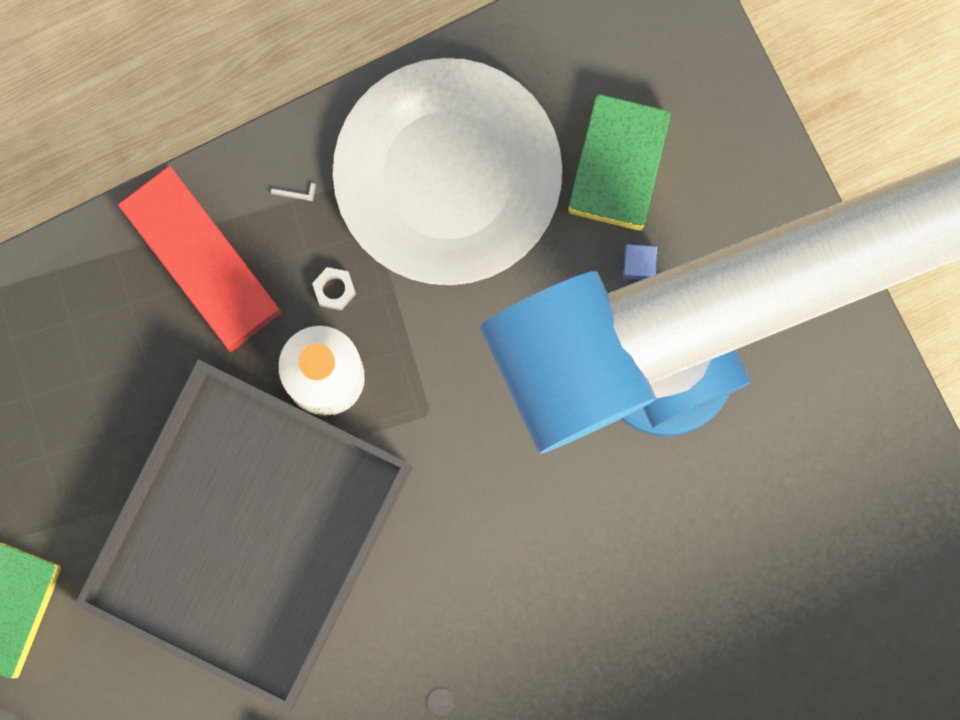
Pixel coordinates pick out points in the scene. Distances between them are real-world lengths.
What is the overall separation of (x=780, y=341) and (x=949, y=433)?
0.541ft

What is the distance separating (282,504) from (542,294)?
658 mm

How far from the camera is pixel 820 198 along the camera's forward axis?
2.748 metres

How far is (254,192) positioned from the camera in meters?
2.749

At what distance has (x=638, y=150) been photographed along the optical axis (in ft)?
8.913

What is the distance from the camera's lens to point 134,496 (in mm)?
2667

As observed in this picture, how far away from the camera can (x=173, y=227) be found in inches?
106.70

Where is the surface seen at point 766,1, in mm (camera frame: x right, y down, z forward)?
(324, -406, 3600)

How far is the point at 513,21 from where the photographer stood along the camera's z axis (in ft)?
9.063

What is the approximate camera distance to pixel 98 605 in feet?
8.899

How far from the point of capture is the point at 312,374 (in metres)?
2.590

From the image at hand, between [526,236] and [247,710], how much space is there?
0.469 metres

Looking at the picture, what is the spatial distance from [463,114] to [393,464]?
315 mm

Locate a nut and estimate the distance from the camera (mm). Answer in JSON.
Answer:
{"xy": [334, 275], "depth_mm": 2724}

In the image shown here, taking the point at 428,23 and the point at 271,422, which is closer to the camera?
the point at 271,422

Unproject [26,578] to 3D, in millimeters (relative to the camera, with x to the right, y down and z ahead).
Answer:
(-382, 184, 2678)

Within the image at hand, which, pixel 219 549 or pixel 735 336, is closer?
pixel 735 336

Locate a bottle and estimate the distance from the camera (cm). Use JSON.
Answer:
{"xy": [321, 370], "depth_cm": 259.0}

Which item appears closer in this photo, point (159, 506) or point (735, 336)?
point (735, 336)
